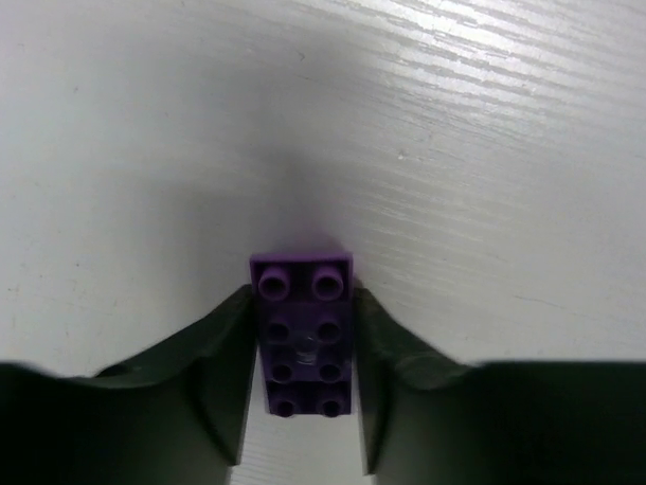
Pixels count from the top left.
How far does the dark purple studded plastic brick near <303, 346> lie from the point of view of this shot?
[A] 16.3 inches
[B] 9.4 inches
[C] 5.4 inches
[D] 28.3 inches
C
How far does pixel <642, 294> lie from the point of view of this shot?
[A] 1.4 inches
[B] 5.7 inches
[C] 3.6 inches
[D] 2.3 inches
B
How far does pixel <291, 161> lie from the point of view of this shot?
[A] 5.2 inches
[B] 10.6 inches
A
